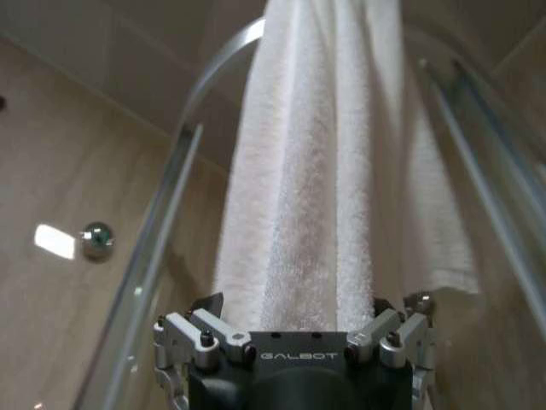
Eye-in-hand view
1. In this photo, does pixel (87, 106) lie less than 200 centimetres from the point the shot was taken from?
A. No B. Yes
B.
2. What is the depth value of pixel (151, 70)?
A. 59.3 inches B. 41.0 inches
B.
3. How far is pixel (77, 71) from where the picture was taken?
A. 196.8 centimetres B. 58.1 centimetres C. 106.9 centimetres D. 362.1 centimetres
C.
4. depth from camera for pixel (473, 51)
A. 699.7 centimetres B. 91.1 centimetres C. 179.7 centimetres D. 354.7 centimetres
B.
